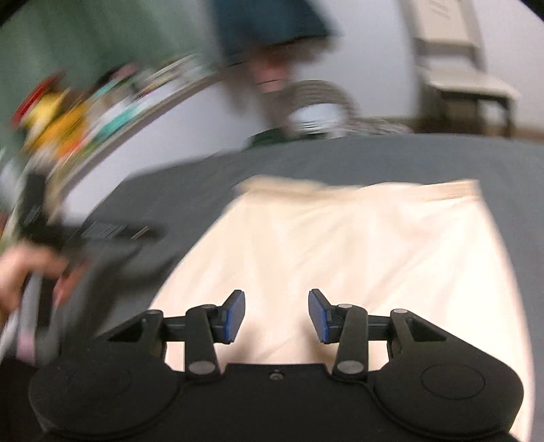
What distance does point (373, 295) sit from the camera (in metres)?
0.17

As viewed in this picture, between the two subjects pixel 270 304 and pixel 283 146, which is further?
pixel 283 146

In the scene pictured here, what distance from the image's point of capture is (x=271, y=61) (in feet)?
3.41

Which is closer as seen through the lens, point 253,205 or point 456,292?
point 456,292

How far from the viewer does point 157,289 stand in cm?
25.1

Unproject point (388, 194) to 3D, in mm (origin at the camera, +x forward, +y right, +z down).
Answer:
(229, 108, -41)

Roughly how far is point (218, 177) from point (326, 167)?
0.17 metres

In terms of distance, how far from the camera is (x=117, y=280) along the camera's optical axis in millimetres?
290

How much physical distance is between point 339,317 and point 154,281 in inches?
9.27

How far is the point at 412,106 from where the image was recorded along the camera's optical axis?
3.786ft

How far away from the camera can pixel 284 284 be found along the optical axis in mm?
203

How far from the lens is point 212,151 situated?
1195 mm

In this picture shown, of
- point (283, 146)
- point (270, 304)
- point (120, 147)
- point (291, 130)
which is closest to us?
point (270, 304)

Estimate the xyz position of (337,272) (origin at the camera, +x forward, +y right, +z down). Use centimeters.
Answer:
(19.4, 4.7, 2.8)

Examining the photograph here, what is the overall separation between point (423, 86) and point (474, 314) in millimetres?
1355

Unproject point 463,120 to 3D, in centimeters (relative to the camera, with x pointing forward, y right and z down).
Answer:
(104.5, 106.1, -66.2)

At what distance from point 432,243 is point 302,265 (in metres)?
0.11

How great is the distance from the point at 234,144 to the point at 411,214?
50.66 inches

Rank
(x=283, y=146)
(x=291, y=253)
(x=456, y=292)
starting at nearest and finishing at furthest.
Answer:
(x=456, y=292), (x=291, y=253), (x=283, y=146)

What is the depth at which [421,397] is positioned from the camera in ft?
0.14

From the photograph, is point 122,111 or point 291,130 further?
point 291,130

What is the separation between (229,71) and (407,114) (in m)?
1.05

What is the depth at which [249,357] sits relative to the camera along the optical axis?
0.17 m
